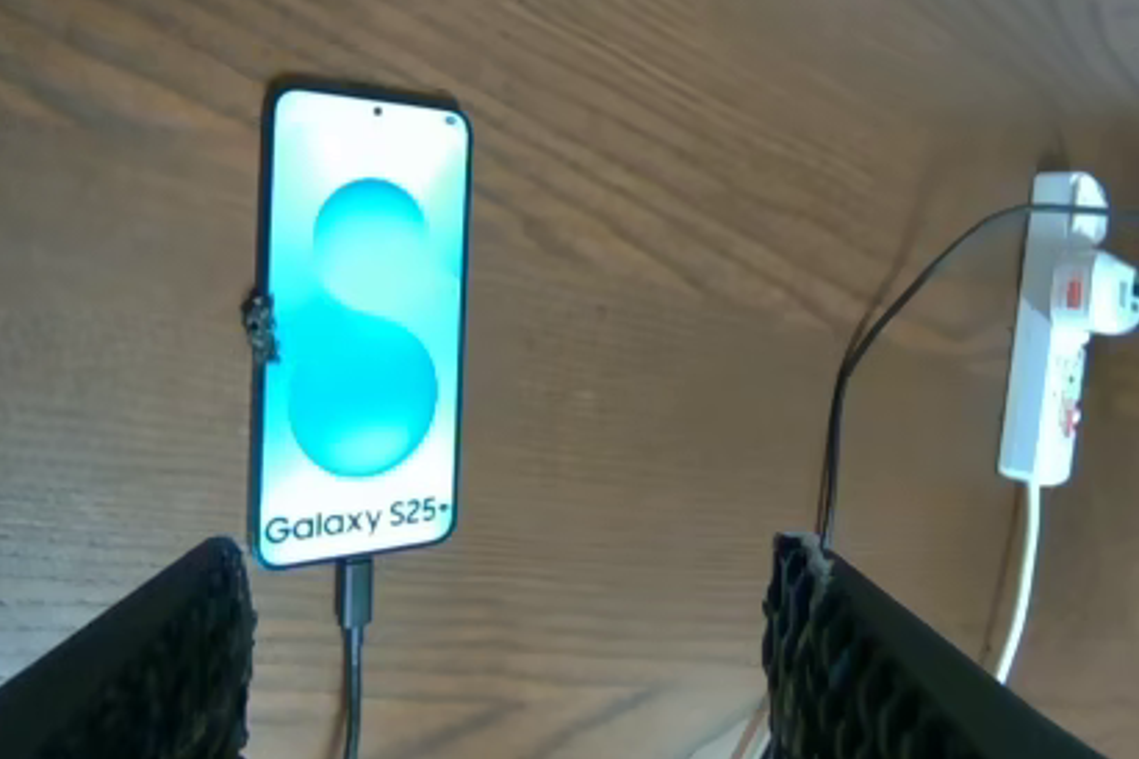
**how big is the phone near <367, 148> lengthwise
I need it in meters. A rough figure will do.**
0.16 m.

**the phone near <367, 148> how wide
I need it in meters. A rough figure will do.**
0.07 m.

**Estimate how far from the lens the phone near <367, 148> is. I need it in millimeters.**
302 mm.

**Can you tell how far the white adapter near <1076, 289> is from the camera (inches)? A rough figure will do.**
22 in.

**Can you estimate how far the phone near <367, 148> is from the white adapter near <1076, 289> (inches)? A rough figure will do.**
19 in.

